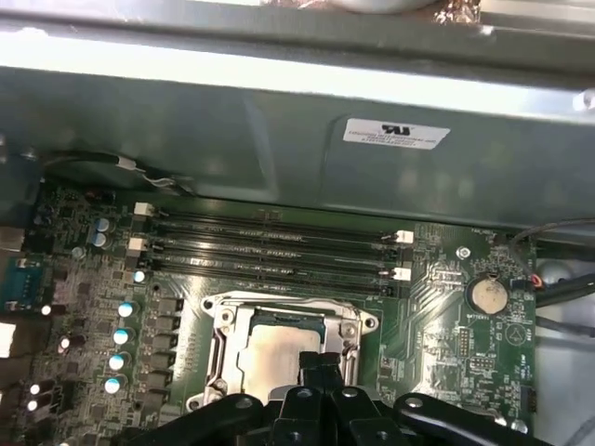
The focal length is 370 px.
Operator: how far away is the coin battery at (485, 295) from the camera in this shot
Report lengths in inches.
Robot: 8.2
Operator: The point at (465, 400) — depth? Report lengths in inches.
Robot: 8.1
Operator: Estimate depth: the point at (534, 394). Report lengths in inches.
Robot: 8.0
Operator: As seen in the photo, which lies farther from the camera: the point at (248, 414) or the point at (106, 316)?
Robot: point at (106, 316)
